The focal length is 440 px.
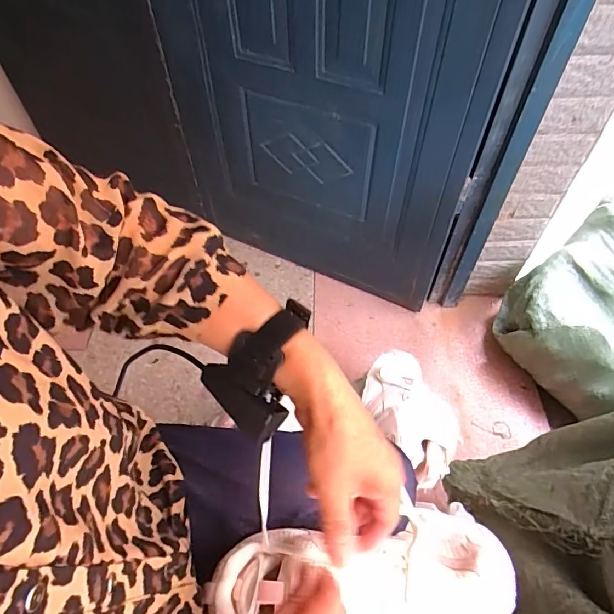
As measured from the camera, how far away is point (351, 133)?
2.632ft

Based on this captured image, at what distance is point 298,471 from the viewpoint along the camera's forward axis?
42.4cm

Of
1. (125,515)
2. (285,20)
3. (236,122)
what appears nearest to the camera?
(125,515)

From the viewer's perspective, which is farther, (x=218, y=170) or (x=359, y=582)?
(x=218, y=170)

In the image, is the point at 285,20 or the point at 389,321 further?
the point at 389,321

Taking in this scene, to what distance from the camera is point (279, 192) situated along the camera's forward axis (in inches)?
39.29

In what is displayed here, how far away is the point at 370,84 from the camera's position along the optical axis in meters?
0.72

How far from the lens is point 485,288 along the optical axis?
1.12 metres

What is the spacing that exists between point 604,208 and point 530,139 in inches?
14.53

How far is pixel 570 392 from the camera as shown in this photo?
2.921 feet

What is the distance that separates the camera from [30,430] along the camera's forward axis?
0.691 ft

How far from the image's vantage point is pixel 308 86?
765 millimetres

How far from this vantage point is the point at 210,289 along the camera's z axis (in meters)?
0.30

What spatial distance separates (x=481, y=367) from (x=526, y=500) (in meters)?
0.41

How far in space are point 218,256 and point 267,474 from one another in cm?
24.3

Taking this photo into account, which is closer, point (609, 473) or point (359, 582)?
point (359, 582)

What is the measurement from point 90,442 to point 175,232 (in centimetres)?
14.7

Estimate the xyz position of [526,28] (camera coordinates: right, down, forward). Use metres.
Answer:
(0.311, -0.396, 0.623)

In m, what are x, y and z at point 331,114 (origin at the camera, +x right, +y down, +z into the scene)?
(0.044, -0.346, 0.789)

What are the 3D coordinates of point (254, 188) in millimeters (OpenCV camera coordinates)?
(-121, -274, 1015)

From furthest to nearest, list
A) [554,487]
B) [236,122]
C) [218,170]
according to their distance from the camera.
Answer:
1. [218,170]
2. [236,122]
3. [554,487]

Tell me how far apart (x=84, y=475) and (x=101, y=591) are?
0.07m

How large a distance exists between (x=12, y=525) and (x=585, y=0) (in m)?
0.81
